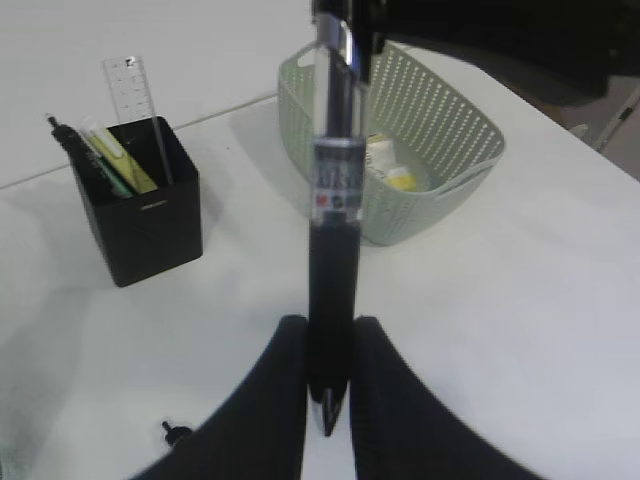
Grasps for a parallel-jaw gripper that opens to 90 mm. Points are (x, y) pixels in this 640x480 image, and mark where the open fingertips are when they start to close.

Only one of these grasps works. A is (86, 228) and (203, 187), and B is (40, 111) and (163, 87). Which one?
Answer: A

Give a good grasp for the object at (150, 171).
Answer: [[70, 187], [187, 148]]

